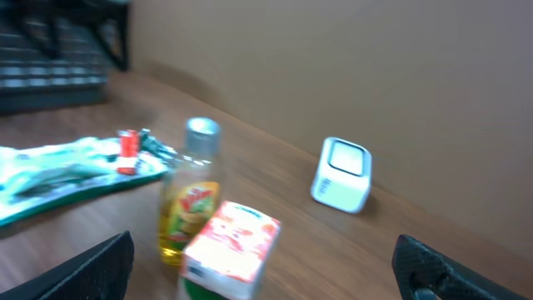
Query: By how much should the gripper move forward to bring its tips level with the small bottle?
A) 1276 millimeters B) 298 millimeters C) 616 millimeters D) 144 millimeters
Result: D
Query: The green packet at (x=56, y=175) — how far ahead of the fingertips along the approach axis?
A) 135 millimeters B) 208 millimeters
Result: B
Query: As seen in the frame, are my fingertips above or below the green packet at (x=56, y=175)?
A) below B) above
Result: A
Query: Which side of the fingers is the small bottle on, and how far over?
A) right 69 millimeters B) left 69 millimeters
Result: B
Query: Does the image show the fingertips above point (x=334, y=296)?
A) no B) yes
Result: B
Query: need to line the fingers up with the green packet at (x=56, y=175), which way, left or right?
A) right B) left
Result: B
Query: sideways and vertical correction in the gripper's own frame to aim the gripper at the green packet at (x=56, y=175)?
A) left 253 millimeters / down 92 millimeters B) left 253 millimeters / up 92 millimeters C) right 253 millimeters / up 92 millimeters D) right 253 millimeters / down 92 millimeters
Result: A
